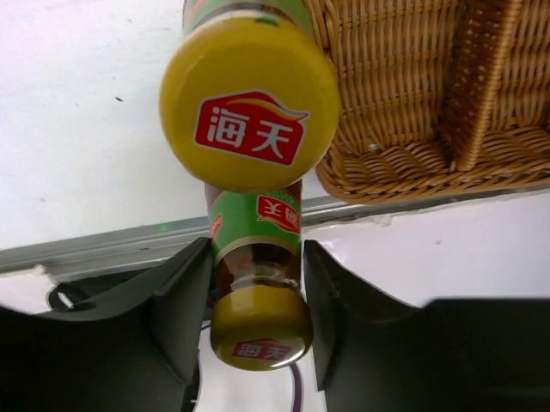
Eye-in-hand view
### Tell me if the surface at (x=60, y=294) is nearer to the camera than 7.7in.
Nope.

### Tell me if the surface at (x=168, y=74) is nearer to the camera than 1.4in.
Nope.

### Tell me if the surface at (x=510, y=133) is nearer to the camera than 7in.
Nope.

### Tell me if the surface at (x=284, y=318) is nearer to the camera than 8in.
Yep.

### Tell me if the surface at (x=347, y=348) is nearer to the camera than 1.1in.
Nope.

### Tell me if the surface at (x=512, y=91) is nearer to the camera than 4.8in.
Nope.

